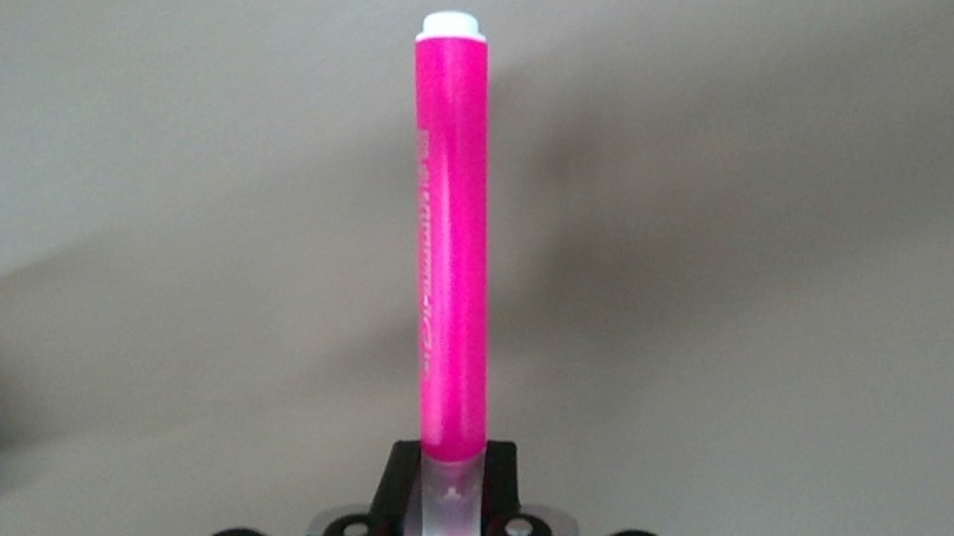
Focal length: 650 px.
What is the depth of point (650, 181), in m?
0.249
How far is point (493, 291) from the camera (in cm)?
26.6
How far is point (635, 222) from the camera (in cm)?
25.4
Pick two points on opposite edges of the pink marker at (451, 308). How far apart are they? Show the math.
Physical size ≈ 1.3 cm
Edge pixels: (421, 308), (485, 308)
Size in the image = 485 - 421 = 64 px
